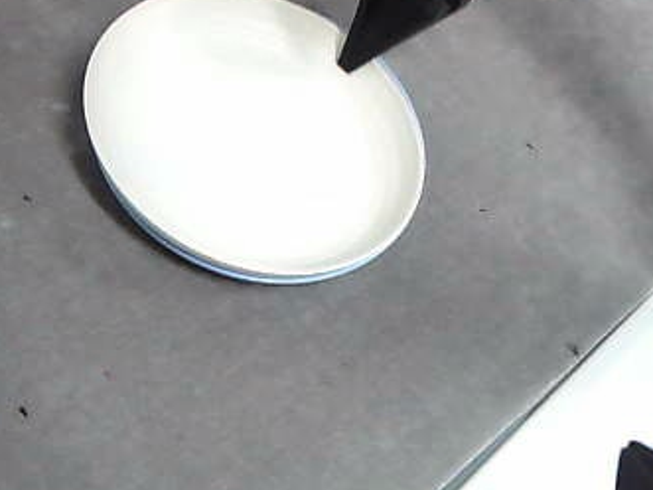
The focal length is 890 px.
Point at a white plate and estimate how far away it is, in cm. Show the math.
Pixel: (267, 164)
Edges: (91, 56), (411, 216)
Apparent size = √((411 - 91)² + (216 - 56)²) = 358 px
True size ≈ 20.5 cm
Distance = focal length · true size / apparent size = 890 · 20.5 / 358 = 51.0 cm
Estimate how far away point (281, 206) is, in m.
0.519
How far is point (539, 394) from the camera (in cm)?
51.6
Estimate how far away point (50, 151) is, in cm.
50.1
